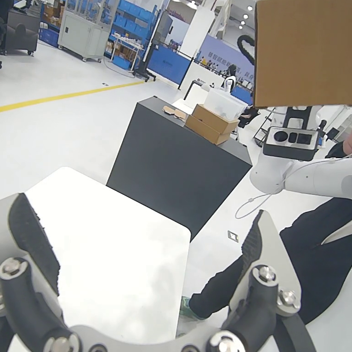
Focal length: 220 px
Question: Is the black cabinet at (176, 158) nearer to the point the photo was taken from than the carton at (319, 44)?
a: Yes
b: No
Answer: b

Question: how far away is the carton at (319, 44) from the spot at pixel (54, 190)
a: 1.6m
b: 1.1m
c: 0.8m
d: 2.3m
Answer: c

Question: dist the spot at pixel (147, 291) to the spot at pixel (50, 22)?
a: 6.8m
b: 10.9m
c: 4.3m
Answer: a

Question: Is the spot at pixel (147, 291) set back farther from the camera than the spot at pixel (245, 19)?
a: No
b: Yes
Answer: a

Question: How far into the scene is the spot at pixel (67, 1), counting from the camera?
a: 9.0m
b: 4.8m
c: 16.9m
Answer: b

Question: What's the distance to the spot at pixel (135, 54) from the camera position?
a: 22.0m
b: 3.2m
c: 11.6m
d: 6.1m
Answer: d

